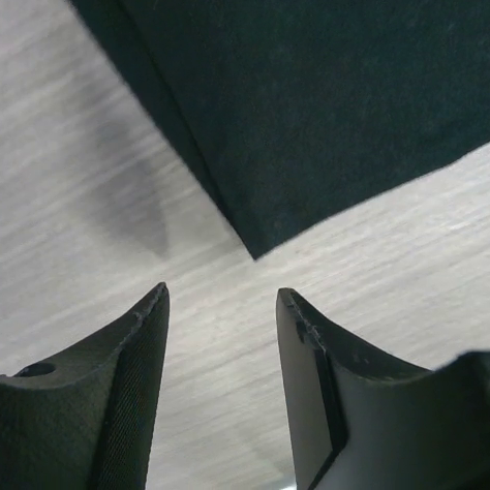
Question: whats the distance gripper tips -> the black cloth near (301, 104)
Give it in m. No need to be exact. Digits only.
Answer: 0.07

